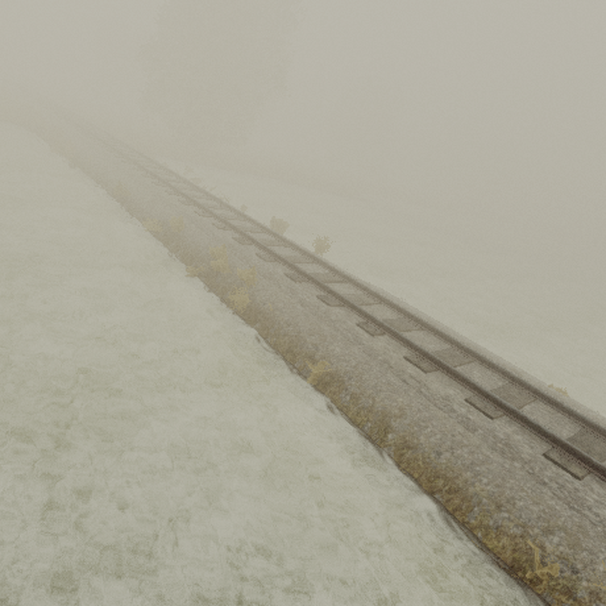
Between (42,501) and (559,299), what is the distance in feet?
92.0

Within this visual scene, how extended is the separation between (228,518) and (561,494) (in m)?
4.84

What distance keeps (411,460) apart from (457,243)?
30.7m

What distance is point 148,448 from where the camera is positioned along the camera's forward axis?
6.35 m

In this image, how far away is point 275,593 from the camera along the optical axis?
508 cm

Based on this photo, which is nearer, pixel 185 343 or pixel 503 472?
pixel 503 472

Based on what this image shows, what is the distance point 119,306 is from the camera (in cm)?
993

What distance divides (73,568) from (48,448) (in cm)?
183

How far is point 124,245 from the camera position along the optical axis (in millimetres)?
13677

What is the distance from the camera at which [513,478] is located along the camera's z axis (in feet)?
21.8

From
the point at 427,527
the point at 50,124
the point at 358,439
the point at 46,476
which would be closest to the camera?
the point at 46,476

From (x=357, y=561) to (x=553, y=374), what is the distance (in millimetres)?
11706

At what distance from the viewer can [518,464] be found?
701 cm

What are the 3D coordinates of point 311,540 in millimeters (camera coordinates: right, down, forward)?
(88, 3206, 5887)

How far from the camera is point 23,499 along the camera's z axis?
4991 millimetres

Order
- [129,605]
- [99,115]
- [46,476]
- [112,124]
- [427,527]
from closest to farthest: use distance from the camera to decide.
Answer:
[129,605], [46,476], [427,527], [112,124], [99,115]

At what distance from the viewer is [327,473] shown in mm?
7141

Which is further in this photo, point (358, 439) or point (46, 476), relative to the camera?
point (358, 439)

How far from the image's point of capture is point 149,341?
8.96 metres

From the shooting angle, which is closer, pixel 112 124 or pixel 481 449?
pixel 481 449
